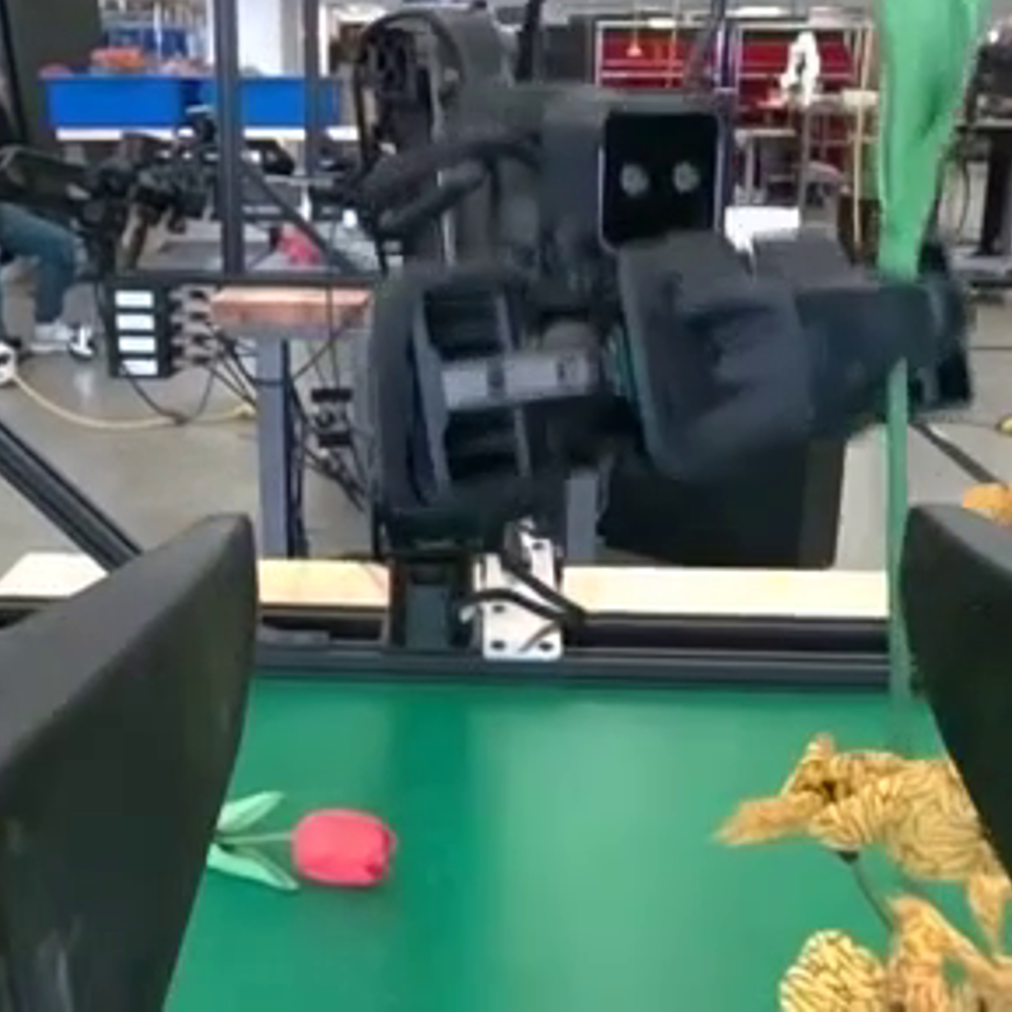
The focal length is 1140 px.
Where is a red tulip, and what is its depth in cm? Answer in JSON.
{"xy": [344, 842], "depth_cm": 55.8}
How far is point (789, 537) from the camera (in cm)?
283.5
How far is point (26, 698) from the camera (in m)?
0.069
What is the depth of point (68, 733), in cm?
6.7
